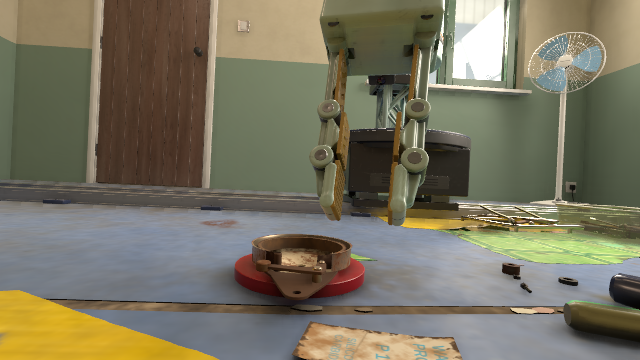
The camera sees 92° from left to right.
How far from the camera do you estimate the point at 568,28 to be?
2.48 metres

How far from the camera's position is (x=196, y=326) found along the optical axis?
0.22 metres

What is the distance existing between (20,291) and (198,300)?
0.15 m

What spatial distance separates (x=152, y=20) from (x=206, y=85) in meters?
0.62

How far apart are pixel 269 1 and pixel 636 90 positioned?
2.67 m

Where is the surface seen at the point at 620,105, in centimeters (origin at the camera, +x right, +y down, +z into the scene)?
(215.1, -53.3, 221.3)

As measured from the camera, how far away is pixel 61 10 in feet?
7.52

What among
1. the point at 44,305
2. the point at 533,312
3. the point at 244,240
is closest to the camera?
the point at 44,305

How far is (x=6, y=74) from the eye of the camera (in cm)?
221.6

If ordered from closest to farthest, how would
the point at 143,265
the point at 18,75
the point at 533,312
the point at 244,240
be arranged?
the point at 533,312 → the point at 143,265 → the point at 244,240 → the point at 18,75

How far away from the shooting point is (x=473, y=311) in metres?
0.27

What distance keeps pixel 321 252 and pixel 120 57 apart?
8.668ft

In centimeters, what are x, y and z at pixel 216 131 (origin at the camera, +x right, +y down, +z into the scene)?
(-78.7, -36.9, 234.9)

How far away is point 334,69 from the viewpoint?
12.36 inches

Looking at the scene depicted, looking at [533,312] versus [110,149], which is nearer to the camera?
[533,312]

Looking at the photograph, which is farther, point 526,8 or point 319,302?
point 526,8

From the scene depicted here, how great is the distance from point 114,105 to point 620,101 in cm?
369.3

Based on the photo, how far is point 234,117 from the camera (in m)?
2.35

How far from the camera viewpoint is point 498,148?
2.45 meters

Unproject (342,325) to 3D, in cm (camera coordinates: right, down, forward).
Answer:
(1.7, 10.8, 23.0)

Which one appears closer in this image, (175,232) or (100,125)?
(175,232)

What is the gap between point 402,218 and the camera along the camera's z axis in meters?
0.24

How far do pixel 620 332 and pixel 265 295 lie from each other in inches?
10.75
